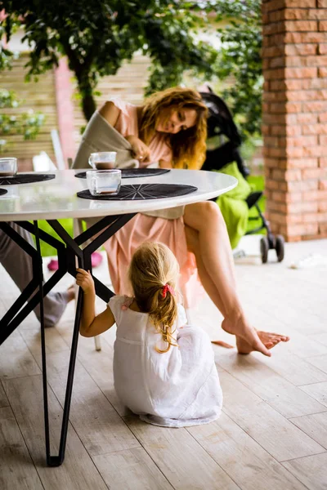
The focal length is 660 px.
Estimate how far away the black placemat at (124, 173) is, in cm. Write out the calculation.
Endpoints: (75, 176), (170, 171)
Real size ≈ 35.6 cm
Size in the image = √((170 - 75)² + (176 - 171)²) = 95 px
Depth = focal length × real size / size in the image = 660 × 35.6 / 95 = 247.3 cm
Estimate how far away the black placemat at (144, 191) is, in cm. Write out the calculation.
Endpoints: (76, 195), (196, 190)
Real size ≈ 35.1 cm
Size in the image = √((196 - 76)² + (195 - 190)²) = 120 px
Depth = focal length × real size / size in the image = 660 × 35.1 / 120 = 193.1 cm
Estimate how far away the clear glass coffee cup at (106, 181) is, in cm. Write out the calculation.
Endpoints: (86, 182), (121, 182)
Real size ≈ 9.8 cm
Size in the image = 121 - 86 = 35 px
Depth = focal length × real size / size in the image = 660 × 9.8 / 35 = 184.8 cm
